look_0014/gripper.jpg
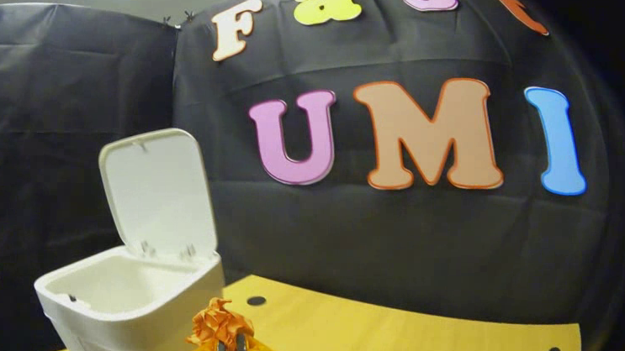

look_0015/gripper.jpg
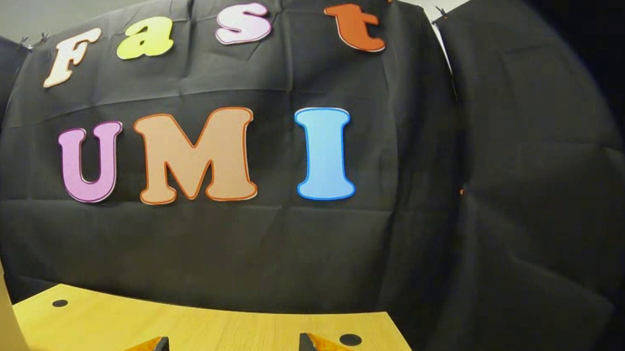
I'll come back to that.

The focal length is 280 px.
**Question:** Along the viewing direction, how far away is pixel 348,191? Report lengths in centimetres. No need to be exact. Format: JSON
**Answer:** {"estimate_cm": 79}

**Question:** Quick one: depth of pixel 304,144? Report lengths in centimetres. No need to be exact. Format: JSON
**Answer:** {"estimate_cm": 79}

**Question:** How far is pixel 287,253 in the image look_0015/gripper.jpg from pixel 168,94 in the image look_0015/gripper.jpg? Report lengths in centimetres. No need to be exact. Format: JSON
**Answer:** {"estimate_cm": 66}

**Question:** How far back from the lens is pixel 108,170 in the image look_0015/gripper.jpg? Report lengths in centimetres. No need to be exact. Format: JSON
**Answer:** {"estimate_cm": 71}

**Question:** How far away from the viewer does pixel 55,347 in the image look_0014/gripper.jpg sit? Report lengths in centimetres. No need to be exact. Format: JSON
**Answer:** {"estimate_cm": 51}

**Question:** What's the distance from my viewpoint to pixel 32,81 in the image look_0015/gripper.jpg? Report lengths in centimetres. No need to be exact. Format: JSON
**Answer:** {"estimate_cm": 73}

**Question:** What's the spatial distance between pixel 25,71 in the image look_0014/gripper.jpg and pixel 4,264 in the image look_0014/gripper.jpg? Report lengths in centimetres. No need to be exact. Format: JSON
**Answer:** {"estimate_cm": 91}

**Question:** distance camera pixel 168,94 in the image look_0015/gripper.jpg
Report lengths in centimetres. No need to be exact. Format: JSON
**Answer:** {"estimate_cm": 77}

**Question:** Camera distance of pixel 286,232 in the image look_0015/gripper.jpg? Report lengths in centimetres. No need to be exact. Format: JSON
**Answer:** {"estimate_cm": 75}

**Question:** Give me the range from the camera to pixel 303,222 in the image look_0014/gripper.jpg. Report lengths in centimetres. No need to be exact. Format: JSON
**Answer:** {"estimate_cm": 84}

